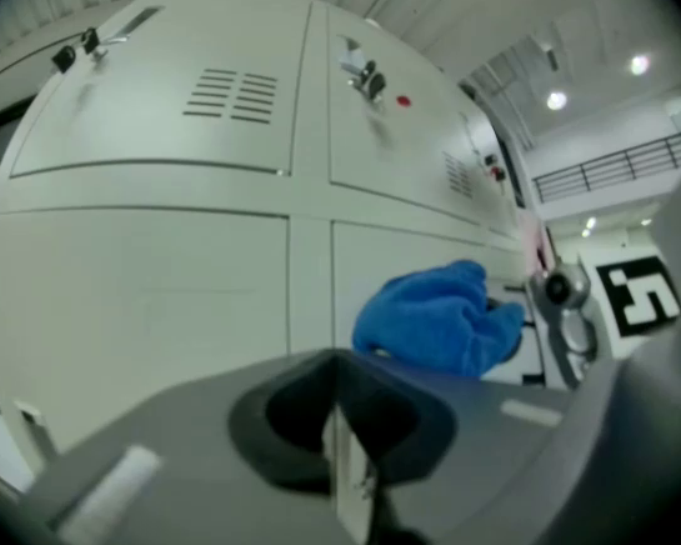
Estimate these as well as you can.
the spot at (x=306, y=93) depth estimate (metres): 0.13
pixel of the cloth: (x=437, y=318)
